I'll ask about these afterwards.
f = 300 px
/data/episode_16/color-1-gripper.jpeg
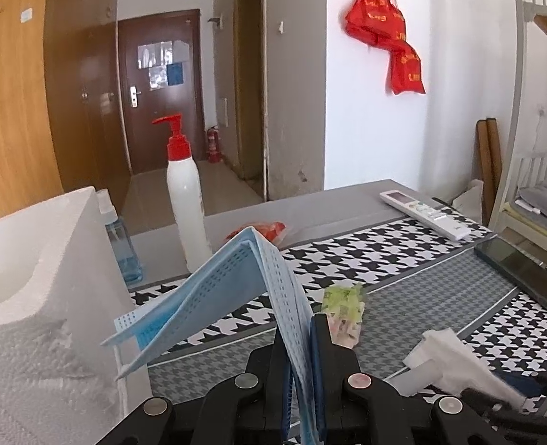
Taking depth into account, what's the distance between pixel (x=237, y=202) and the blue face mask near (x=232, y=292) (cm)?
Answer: 236.0 cm
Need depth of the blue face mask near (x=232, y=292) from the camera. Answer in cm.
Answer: 12.2 cm
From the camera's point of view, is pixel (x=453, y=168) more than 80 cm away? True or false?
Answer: true
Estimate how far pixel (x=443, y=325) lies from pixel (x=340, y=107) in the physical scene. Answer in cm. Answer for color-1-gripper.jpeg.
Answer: 124.9 cm
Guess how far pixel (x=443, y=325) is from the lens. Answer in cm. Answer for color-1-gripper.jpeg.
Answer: 25.8 cm
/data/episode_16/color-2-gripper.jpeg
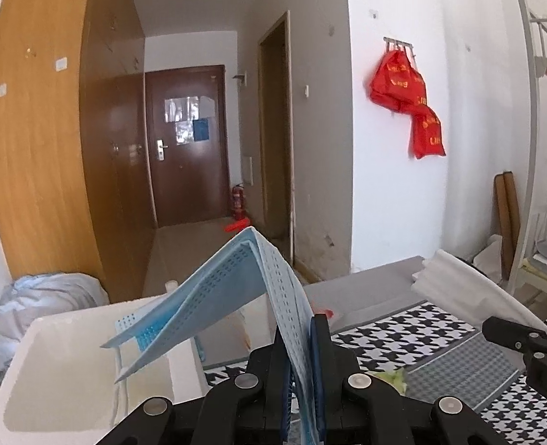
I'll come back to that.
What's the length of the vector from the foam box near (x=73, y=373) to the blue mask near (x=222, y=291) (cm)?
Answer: 24.9 cm
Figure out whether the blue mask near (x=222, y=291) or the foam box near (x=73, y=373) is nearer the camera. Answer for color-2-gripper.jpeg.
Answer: the blue mask
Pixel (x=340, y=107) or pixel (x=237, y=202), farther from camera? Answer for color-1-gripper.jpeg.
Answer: pixel (x=237, y=202)
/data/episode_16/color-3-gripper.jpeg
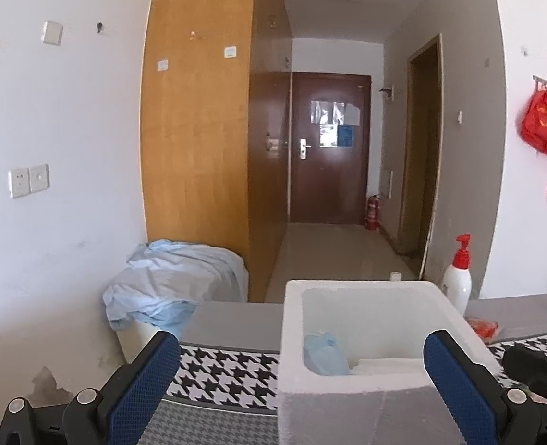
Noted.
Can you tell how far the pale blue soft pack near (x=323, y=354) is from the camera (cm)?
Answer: 27.7 cm
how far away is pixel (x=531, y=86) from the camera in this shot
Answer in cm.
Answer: 95.3 cm
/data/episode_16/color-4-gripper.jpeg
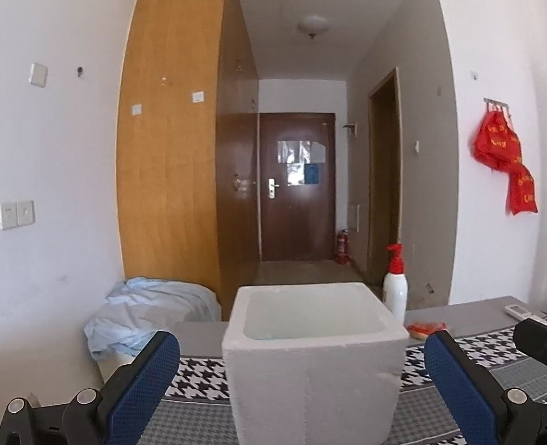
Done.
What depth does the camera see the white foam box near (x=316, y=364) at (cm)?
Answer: 24.0 cm
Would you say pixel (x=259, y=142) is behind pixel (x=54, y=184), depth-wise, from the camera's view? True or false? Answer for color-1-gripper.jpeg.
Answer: true
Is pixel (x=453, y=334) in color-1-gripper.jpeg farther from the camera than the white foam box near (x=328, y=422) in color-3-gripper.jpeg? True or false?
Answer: true
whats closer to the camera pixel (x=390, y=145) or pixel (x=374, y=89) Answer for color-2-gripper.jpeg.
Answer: pixel (x=374, y=89)
